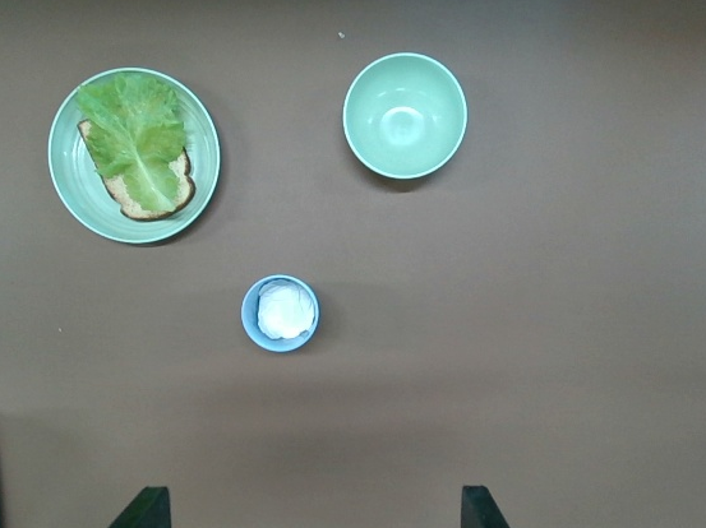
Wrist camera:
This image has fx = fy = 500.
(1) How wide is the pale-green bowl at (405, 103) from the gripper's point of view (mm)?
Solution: That'd be about 134 millimeters.
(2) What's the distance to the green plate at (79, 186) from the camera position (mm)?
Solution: The depth is 581 millimeters.
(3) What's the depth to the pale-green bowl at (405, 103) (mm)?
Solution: Approximately 571 millimeters.
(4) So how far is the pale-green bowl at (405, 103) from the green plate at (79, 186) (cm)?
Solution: The distance is about 39.5 centimeters.
